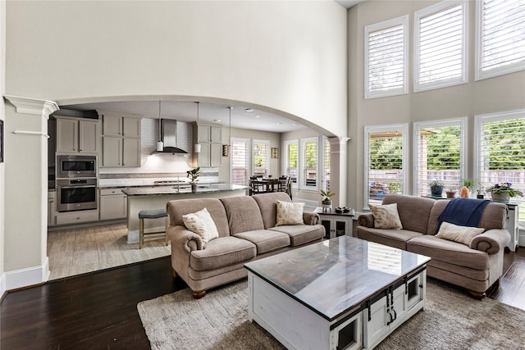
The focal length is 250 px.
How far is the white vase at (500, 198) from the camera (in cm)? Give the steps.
Edge pixels: (491, 197), (510, 197)
Physical size ≈ 31.3 cm
Apparent size = 510 − 491 = 19 px
Distance = focal length × physical size ÷ apparent size = 250 × 31.3 ÷ 19 = 411.8 cm
